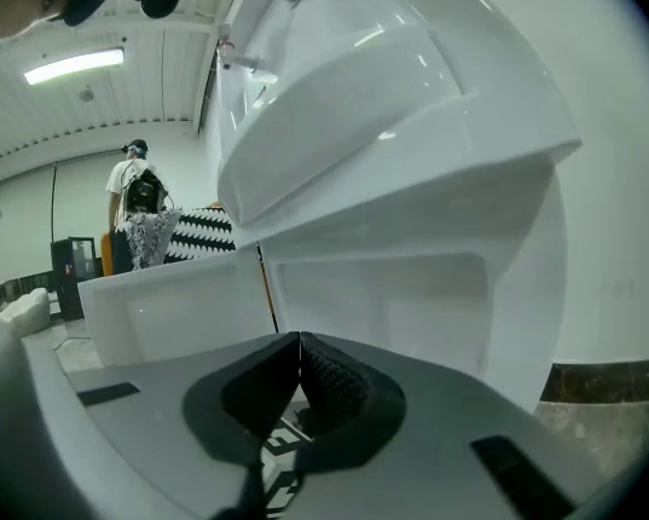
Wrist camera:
<question>Which is closest to the camera between the person seen at (140, 214) and pixel (305, 243)? Reply in plain English.</question>
<answer>In the depth comparison of the person seen at (140, 214) and pixel (305, 243), the closer one is pixel (305, 243).</answer>
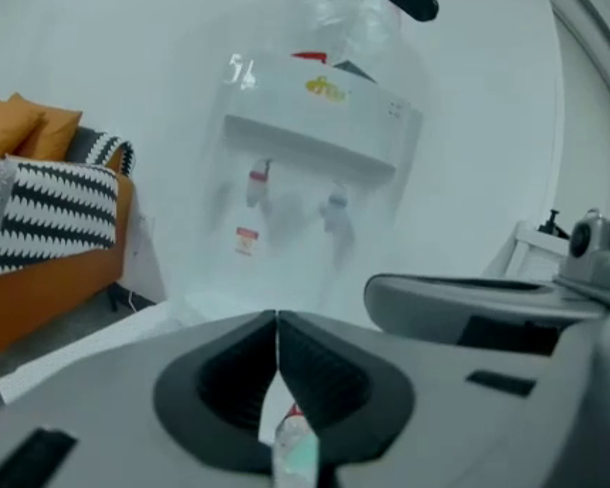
<question>Which is closest to the camera between pixel (243, 227) and pixel (196, 80)? Reply in plain English.</question>
<answer>In the depth comparison of pixel (243, 227) and pixel (196, 80), the closer one is pixel (243, 227).</answer>
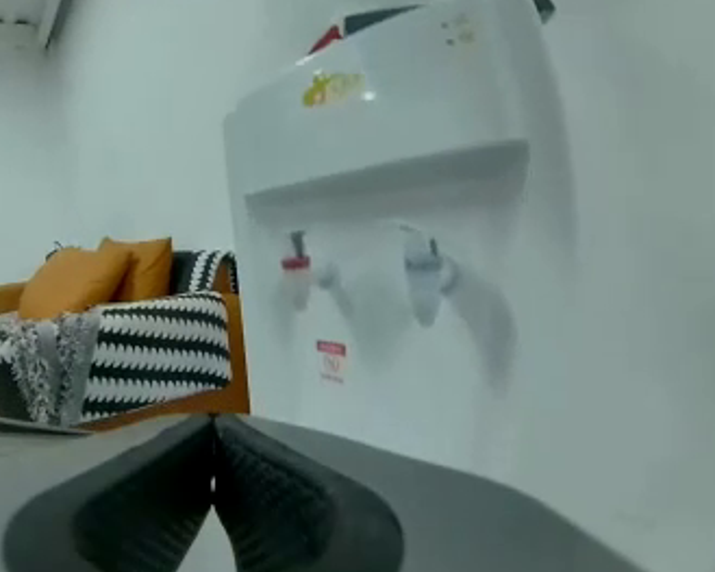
<question>Which is closest to the camera between pixel (20, 153) and pixel (366, 277)? Reply in plain English.</question>
<answer>In the depth comparison of pixel (20, 153) and pixel (366, 277), the closer one is pixel (366, 277).</answer>
